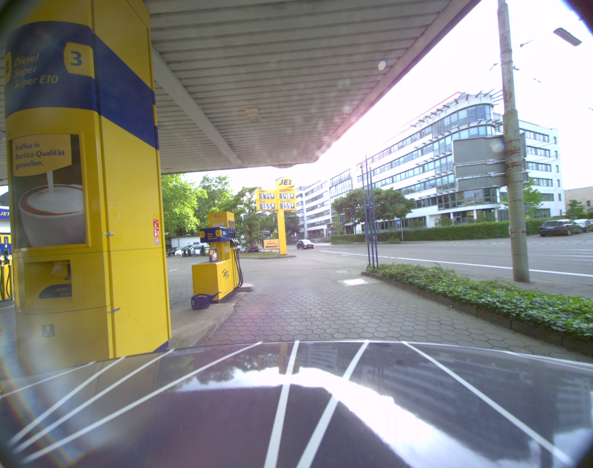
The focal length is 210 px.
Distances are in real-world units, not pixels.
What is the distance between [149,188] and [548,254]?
18083 mm

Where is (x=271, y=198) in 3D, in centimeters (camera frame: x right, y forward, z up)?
(-256, 2063, 371)

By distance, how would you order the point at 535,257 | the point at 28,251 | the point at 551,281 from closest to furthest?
the point at 28,251
the point at 551,281
the point at 535,257

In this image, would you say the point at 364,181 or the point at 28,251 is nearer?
the point at 28,251

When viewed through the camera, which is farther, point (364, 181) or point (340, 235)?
point (340, 235)

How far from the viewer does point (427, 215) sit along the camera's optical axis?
37204 mm

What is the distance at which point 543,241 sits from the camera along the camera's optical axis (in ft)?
59.9

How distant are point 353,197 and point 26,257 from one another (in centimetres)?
3394

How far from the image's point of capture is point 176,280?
10.6 meters

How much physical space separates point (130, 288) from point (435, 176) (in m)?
42.9

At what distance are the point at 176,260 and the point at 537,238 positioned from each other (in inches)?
1518

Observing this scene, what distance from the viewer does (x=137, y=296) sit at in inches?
91.9

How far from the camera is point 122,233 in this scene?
2.20 m

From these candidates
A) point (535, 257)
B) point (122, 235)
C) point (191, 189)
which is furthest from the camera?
point (191, 189)

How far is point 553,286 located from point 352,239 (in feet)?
128

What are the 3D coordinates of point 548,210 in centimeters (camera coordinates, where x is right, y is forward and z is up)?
(5203, 4318, 535)

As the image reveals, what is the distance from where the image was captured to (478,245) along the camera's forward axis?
63.7 feet

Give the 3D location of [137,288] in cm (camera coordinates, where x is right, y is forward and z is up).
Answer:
(-180, 234, -59)

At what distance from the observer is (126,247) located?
223cm

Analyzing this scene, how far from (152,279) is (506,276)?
1072 cm

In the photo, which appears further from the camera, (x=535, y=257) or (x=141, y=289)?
(x=535, y=257)

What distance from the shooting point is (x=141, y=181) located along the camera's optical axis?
2.52 m

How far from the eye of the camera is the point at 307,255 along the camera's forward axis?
21630 mm
